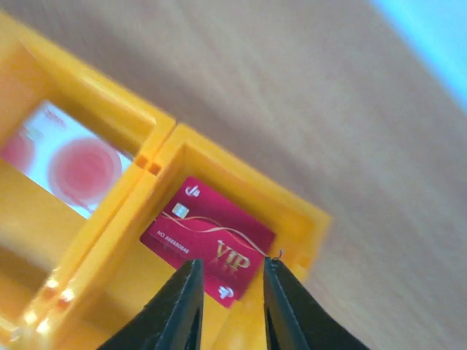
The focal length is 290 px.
Is the Euclidean distance from the gripper fingertips to the yellow tray at <36, 305> greater than 2 inches? Reply YES or NO. YES
In the camera image, which side of the gripper is the reddish card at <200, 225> on: left or right? left
To reach the reddish card, which vertical direction in the picture must the yellow tray at <36, 305> travel? up
Answer farther or closer: relative to the camera, which way must the yellow tray at <36, 305> move to reach the reddish card? farther
